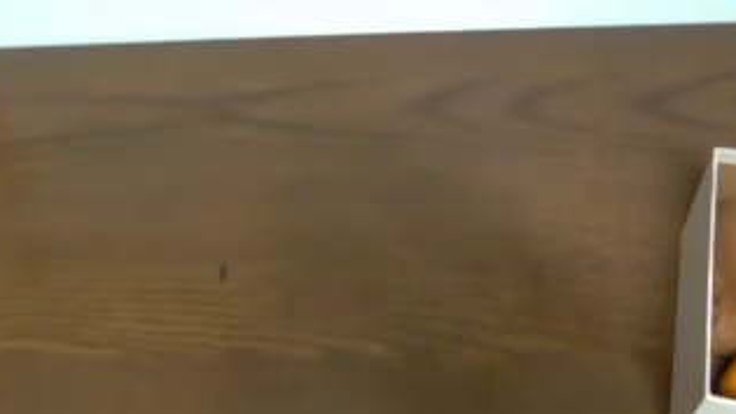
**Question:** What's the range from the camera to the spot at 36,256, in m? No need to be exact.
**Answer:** 0.66 meters.

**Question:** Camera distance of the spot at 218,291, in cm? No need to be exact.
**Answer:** 61 centimeters.

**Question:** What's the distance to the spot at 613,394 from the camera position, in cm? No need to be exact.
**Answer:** 52 centimeters.

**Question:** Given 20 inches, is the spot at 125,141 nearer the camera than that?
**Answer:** No.

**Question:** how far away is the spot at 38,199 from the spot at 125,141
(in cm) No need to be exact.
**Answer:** 9 centimeters.

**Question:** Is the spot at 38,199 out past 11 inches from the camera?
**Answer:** Yes.

